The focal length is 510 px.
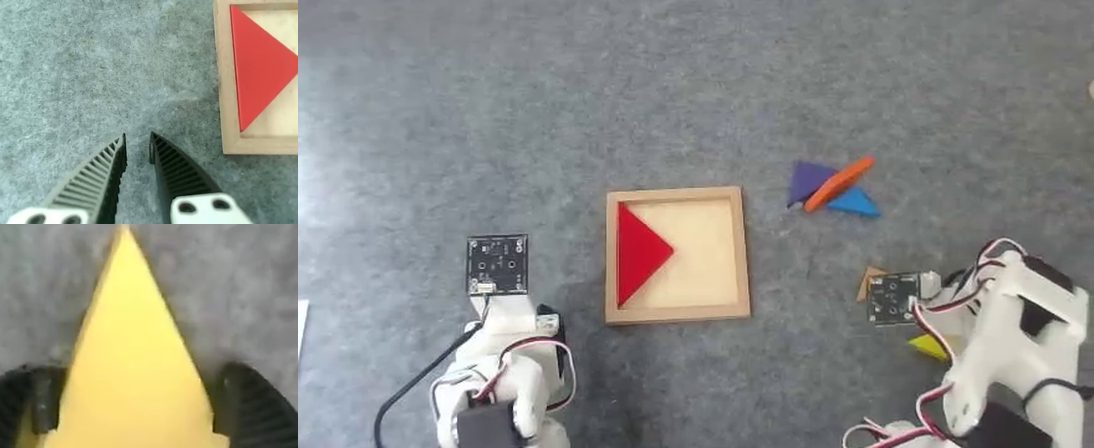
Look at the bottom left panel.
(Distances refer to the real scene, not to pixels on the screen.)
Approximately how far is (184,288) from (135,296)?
1.2cm

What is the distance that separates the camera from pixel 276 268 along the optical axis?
111 mm

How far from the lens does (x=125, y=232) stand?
102 millimetres

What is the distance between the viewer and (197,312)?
115 millimetres

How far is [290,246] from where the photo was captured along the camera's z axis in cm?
10.9

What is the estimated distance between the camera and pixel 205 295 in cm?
11.3

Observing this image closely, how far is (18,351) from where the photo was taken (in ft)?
0.39

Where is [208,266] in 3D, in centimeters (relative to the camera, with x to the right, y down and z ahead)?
(1.3, -1.5, 11.0)

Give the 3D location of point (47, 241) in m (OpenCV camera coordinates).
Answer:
(-0.021, -0.020, 0.103)

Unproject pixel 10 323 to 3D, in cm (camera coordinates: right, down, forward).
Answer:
(-3.1, -0.3, 11.3)

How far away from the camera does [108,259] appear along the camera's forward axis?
107 mm

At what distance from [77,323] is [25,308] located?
0.48 inches

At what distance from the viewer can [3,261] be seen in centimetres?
10.5

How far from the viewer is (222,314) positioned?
0.12 m

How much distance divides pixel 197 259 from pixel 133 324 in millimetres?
19
